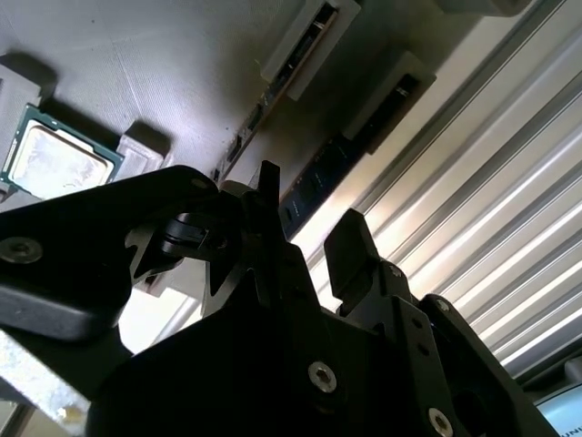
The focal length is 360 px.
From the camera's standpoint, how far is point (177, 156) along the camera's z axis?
153 millimetres

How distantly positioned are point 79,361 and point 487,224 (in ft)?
0.642

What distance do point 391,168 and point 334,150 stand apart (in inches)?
1.54

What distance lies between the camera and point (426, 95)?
0.505 feet

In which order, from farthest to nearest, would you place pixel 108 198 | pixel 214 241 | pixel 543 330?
pixel 543 330
pixel 214 241
pixel 108 198

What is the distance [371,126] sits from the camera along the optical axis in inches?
5.08

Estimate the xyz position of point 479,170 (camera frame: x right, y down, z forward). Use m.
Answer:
(0.093, -0.023, 0.175)

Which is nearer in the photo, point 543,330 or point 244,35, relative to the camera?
point 244,35

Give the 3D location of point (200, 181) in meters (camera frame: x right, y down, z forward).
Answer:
(-0.028, -0.011, 0.111)

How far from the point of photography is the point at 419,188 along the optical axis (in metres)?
0.178

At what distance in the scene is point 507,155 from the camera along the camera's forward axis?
172mm

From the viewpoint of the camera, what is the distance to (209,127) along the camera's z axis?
0.484 feet

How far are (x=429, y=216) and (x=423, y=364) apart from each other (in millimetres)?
123

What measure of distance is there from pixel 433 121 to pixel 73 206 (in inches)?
5.67

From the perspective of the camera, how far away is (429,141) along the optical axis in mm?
165

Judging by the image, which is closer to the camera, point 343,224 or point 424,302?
point 424,302

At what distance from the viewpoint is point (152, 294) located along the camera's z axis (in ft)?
0.530

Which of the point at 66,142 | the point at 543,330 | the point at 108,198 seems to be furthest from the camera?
the point at 543,330

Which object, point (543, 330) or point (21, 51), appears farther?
point (543, 330)

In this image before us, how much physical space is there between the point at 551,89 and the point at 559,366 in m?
0.214

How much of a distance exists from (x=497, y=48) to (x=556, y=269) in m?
0.143

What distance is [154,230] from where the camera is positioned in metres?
0.098

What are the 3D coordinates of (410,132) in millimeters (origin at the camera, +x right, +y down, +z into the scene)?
(54, -38, 162)
